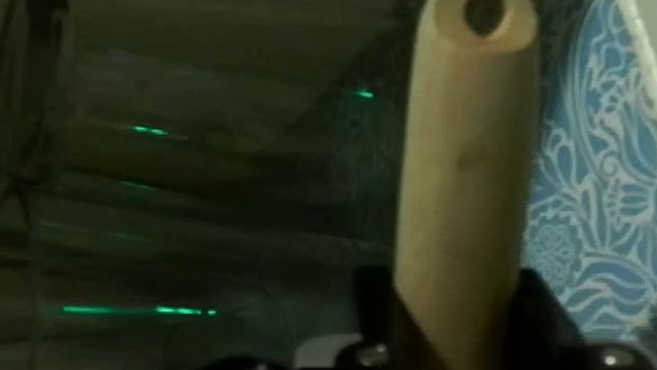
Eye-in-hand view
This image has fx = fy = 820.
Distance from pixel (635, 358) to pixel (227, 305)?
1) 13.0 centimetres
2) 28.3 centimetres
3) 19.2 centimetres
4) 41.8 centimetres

1

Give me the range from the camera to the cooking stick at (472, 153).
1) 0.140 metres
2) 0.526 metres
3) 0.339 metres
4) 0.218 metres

1

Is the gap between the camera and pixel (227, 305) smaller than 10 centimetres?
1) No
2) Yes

1

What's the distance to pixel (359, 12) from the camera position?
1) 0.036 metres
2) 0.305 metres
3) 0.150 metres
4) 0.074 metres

2

